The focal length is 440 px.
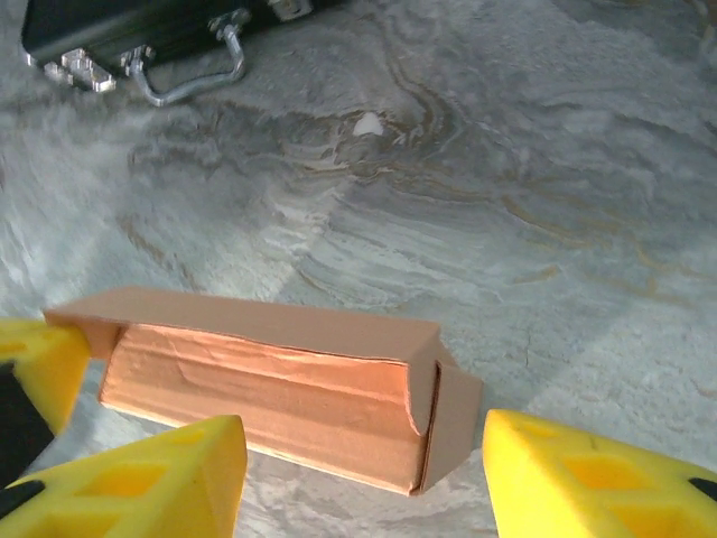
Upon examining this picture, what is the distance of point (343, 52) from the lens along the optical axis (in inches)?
12.62

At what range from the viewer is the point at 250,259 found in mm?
306

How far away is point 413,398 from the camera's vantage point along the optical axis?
0.123 meters

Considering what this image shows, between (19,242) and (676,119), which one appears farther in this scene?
(19,242)

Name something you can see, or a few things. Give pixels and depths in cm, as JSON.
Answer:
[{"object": "chrome handle", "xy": [187, 89], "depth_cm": 36.1}]

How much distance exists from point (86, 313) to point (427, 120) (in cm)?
21.9

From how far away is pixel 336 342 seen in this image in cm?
14.1

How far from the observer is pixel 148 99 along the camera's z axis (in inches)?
15.43

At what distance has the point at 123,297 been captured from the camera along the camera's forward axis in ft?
0.635

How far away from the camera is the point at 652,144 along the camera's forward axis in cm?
22.8

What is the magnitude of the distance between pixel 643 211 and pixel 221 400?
0.221 metres

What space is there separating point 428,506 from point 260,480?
103 millimetres

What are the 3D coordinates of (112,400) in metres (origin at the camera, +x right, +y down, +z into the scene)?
(-0.107, 0.057, 0.188)

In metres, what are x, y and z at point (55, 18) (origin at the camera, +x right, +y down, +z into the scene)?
(-0.251, -0.207, 0.358)

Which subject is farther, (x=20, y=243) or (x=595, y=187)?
(x=20, y=243)

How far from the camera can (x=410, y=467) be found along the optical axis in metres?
0.136

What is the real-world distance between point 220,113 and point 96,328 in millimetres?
227

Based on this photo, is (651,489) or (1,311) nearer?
(651,489)
